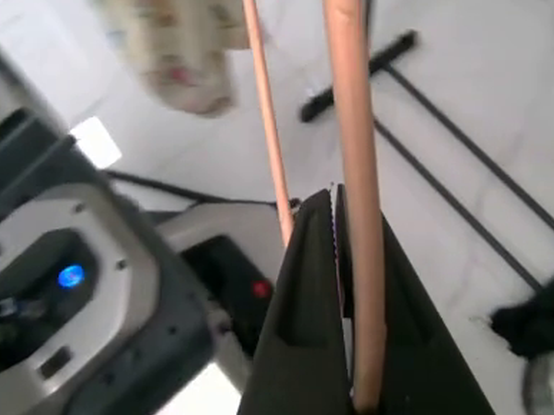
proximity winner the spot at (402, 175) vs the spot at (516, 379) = the spot at (516, 379)
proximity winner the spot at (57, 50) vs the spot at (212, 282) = the spot at (212, 282)
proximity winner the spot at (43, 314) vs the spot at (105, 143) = the spot at (43, 314)
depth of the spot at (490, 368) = 98.9 cm
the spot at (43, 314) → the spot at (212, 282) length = 49.9 cm
